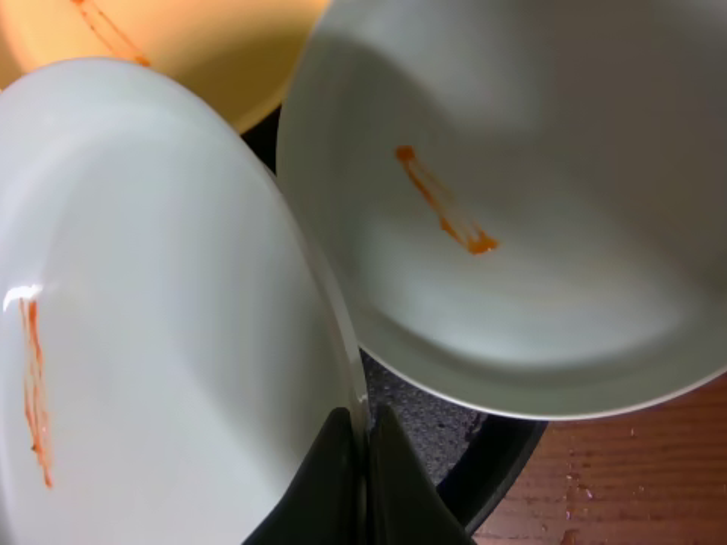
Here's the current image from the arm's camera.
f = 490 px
[request] how much behind the spot at 403,447 is the spot at 668,356
(in metres)
[reply] Behind the spot at 403,447, at a greater camera distance, sits the spot at 668,356, by 0.091 m.
[request] What's the camera's distance to the spot at 352,523 (metres)?
[reply] The camera sees the spot at 352,523 at a depth of 0.067 m.
[request] Distance from camera: which is greater, the spot at 576,305 or the spot at 138,376?
[reply] Depth comparison of the spot at 576,305 and the spot at 138,376: the farther is the spot at 576,305.
[request] What's the camera depth reading for the spot at 109,512 (metres)?
[reply] The camera is separated from the spot at 109,512 by 0.148 m.
[request] Find the real distance, not the image one, between the spot at 109,512 and the spot at 576,305. (in metres)
[reply] In the real scene, the spot at 109,512 and the spot at 576,305 are separated by 0.172 m, point to point.
[request] The spot at 176,483 closer than 0.2 m to the lens? (yes/no)
[reply] yes
[request] Measure the straight-line distance from the spot at 352,523 to the spot at 668,356. (in metres)
[reply] A straight line from the spot at 352,523 to the spot at 668,356 would be 0.145 m long.
